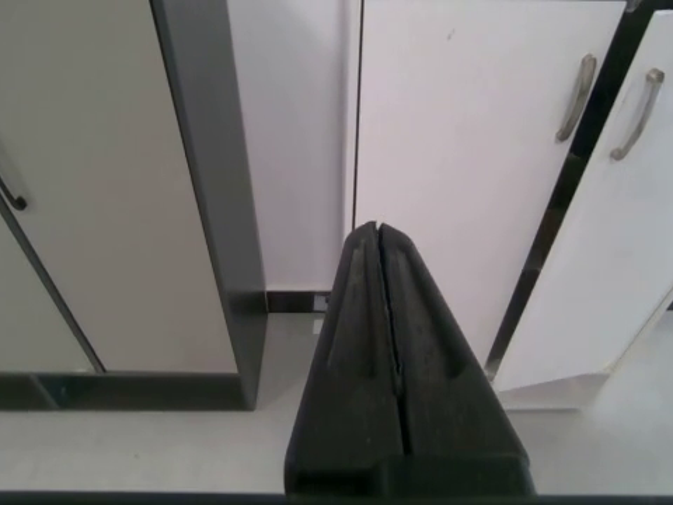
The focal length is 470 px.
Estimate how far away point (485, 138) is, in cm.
52.7
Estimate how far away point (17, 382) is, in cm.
90.3
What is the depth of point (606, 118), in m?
0.514
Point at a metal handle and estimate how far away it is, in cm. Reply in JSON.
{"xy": [589, 62], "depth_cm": 46.4}
